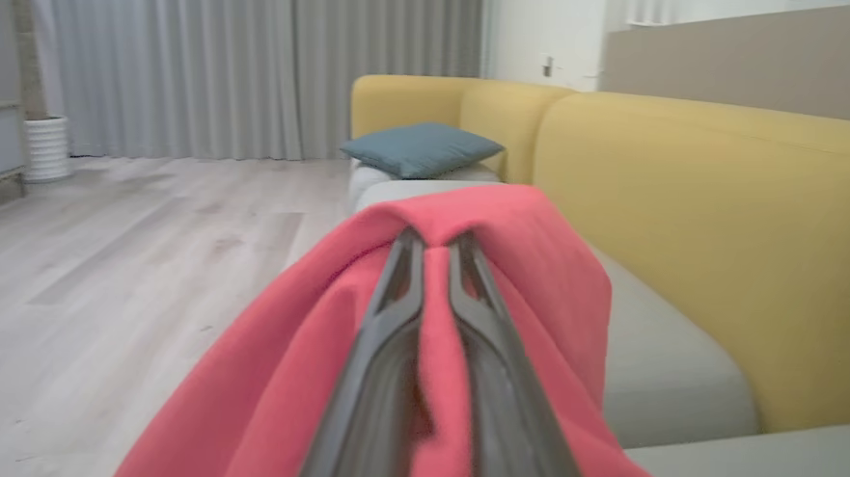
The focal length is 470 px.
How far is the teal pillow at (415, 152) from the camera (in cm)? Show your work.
Actual size ≈ 50.1 cm
Edge pixels: (361, 161), (490, 140)
Apparent size = √((490 − 361)² + (161 − 140)²) = 131 px
Distance = focal length × actual size / apparent size = 470 × 50.1 / 131 = 179.7 cm
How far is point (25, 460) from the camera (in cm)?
84.7
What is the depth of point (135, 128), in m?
3.424
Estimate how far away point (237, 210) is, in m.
2.364
